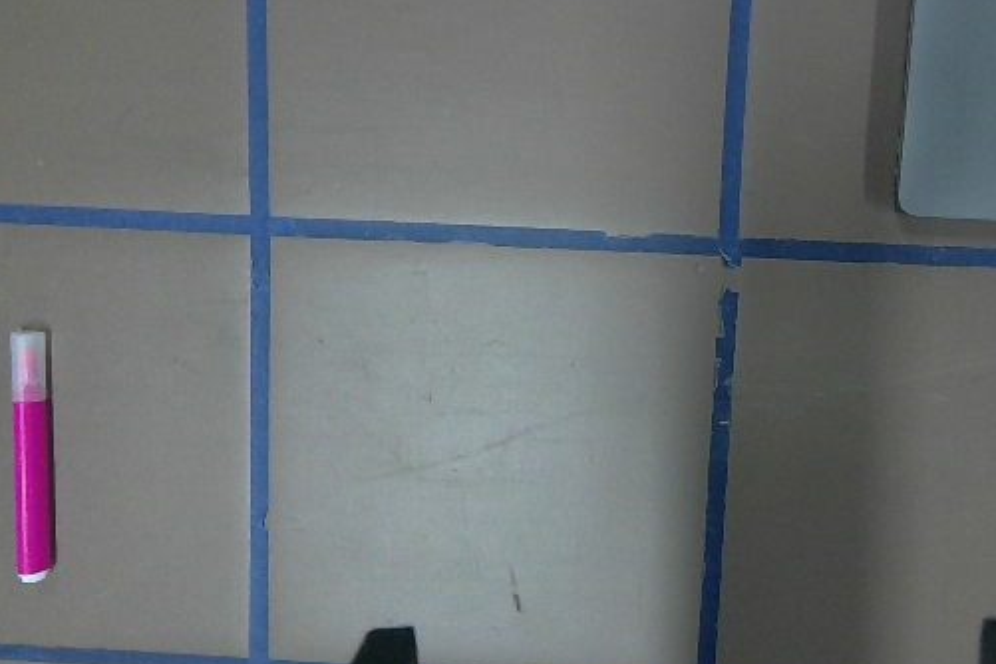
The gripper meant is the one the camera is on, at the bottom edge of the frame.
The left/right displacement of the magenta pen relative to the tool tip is 0.321 m to the left.
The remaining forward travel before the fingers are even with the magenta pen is 0.312 m.
